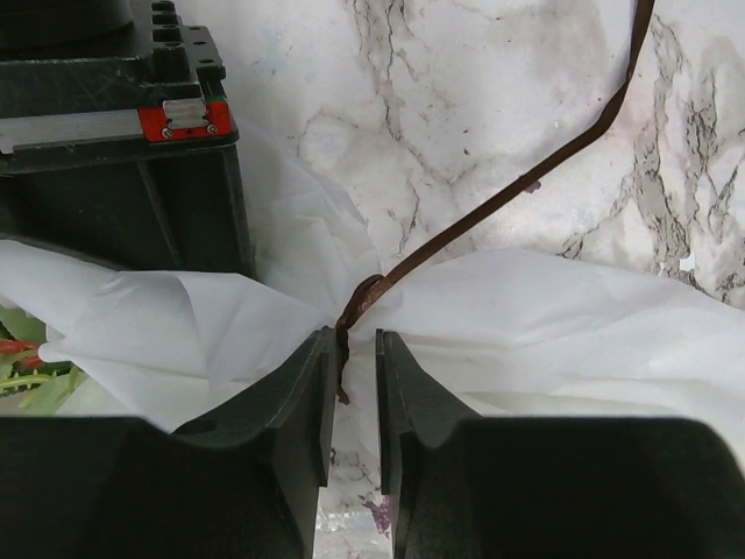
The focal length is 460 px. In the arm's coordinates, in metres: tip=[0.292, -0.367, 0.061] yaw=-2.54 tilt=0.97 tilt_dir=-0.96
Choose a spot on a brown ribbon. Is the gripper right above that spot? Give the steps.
Brown ribbon: at (376, 285)
Spot straight below the gripper: (359, 341)
Error right in the image ≈ 0.006 m
Error up in the image ≈ 0.021 m
Image right, in the arm's axes = (cos(yaw), sin(yaw)) = (cos(-2.54), sin(-2.54)) = (-0.824, -0.566)
Image up, in the arm's axes = (-sin(yaw), cos(yaw)) = (0.566, -0.824)
Move = error right × image right + error up × image up = 0.006 × (-0.824, -0.566) + 0.021 × (0.566, -0.824) = (0.007, -0.021) m
New position = tip + move = (0.292, -0.367) + (0.007, -0.021) = (0.299, -0.388) m
Distance to move = √(0.007² + (-0.021)²) = 0.022 m
Lined up (within 0.02 m)? 0.022 ≥ 0.02, so no
